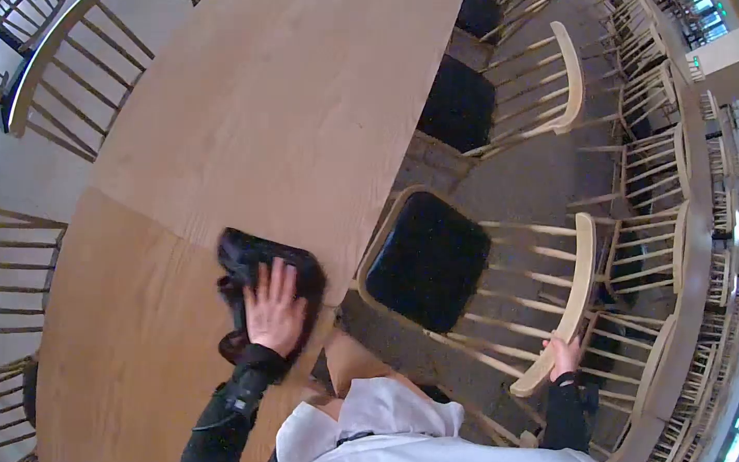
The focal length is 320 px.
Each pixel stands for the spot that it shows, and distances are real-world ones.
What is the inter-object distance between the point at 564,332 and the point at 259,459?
28.08 inches

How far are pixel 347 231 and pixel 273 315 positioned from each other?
8.03 inches

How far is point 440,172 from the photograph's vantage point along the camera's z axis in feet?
3.346

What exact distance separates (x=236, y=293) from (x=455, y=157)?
32.22 inches

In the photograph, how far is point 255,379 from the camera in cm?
39.7

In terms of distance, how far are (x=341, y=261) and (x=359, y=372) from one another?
0.372 meters

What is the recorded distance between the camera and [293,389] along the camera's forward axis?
1.808ft

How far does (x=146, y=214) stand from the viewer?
509 millimetres

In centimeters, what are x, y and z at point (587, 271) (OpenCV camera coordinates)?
(51.6, 8.7, 61.8)

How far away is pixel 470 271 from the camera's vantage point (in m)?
0.987

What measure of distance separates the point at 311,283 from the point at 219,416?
290 mm

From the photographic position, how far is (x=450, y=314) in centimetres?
96.6

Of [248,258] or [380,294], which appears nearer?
[248,258]

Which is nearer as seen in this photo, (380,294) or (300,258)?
(300,258)

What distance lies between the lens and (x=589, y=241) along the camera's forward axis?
62.5cm

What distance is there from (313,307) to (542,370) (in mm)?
509

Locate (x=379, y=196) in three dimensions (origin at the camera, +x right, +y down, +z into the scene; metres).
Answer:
(0.020, -0.067, 0.611)

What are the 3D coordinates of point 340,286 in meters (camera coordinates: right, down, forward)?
(-0.053, 0.102, 0.578)

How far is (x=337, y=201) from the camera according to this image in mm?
590

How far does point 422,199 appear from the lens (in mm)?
989
